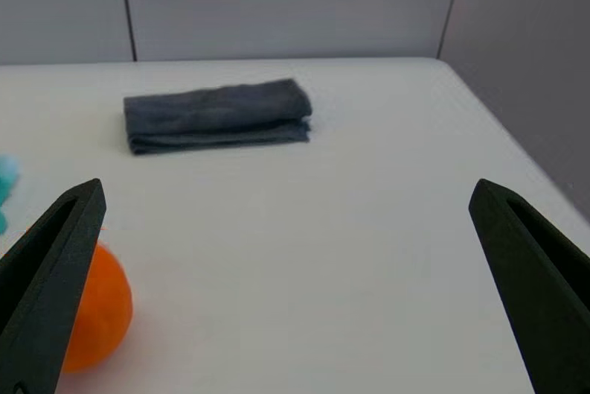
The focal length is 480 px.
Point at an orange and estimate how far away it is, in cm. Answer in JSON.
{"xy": [103, 317], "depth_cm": 23.8}
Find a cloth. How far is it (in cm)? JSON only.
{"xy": [255, 114], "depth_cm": 45.9}
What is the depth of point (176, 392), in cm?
25.8
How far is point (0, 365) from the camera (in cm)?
7.4
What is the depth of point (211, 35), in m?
0.600
